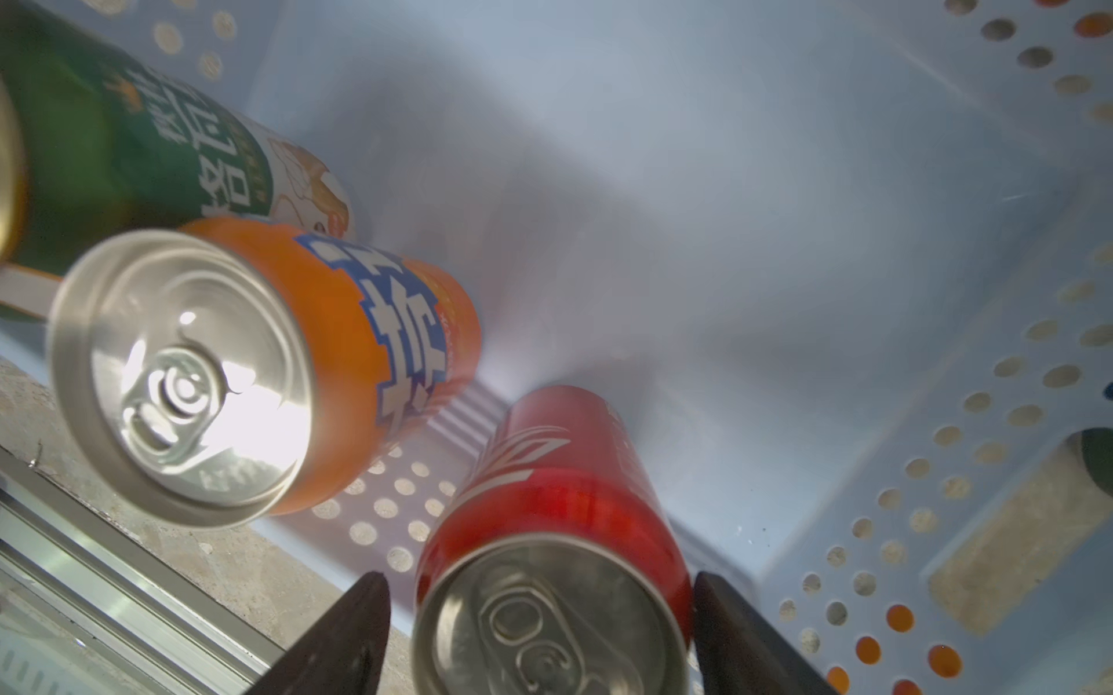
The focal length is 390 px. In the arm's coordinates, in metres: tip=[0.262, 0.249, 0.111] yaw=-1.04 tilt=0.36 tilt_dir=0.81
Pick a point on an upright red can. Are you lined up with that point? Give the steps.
Upright red can: pixel (560, 499)
Going straight down, the gripper lands at: (541, 592)
Gap right in the image ≈ 0.005 m
Gap up in the image ≈ 0.027 m
Image right, in the arm's axes = (cos(yaw), sin(yaw)) = (cos(-1.04), sin(-1.04)) = (0.506, -0.862)
Image up, in the arm's axes = (-sin(yaw), cos(yaw)) = (0.862, 0.506)
Move = gap right × image right + gap up × image up = 0.005 × (0.506, -0.862) + 0.027 × (0.862, 0.506) = (0.026, 0.009) m
New position = tip + move = (0.262, 0.249) + (0.026, 0.009) = (0.288, 0.258) m
Length of the move = √(0.026² + 0.009²) = 0.028 m
Lined up (within 0.02 m)? 0.028 ≥ 0.02, so no
